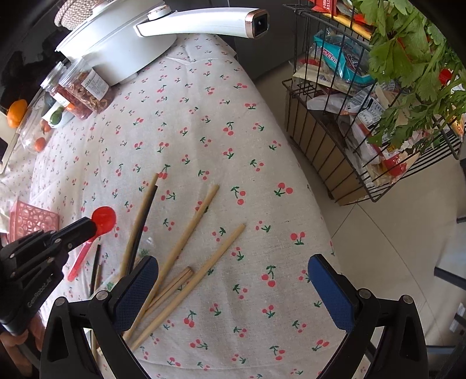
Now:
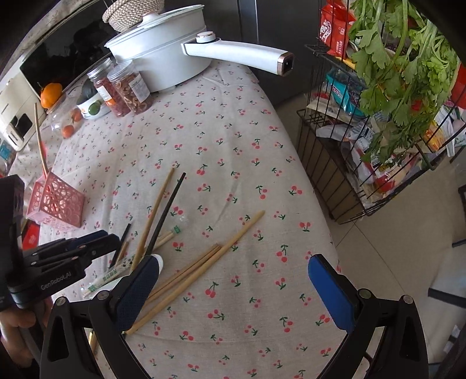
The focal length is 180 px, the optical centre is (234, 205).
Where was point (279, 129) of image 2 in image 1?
[258, 105]
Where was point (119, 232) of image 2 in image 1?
[91, 255]
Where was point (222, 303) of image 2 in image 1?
[203, 332]
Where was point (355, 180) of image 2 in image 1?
[357, 159]
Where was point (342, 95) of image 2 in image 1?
[336, 59]
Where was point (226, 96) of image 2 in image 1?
[192, 74]
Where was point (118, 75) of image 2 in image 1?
[68, 77]
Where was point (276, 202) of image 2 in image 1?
[258, 208]
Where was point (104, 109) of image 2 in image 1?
[68, 115]
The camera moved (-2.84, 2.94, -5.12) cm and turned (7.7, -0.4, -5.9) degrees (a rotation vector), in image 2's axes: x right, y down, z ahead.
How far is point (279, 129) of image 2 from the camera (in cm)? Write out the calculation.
Match in image 1: (258, 105)
Lens distortion: too large to triangulate
Depth by eye ≈ 25.3 cm
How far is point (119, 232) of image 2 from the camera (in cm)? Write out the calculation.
Match in image 1: (91, 255)
Lens distortion: too large to triangulate
Depth by eye ≈ 22.1 cm
